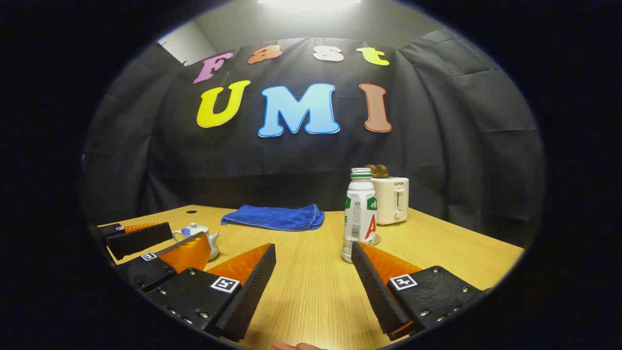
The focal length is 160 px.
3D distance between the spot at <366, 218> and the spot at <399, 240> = 181 millimeters
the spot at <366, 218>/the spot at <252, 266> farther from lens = the spot at <366, 218>
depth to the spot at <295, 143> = 615 millimeters
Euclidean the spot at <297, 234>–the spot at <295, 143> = 401 millimeters
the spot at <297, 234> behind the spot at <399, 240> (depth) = 98 millimeters
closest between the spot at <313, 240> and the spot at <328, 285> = the spot at <328, 285>
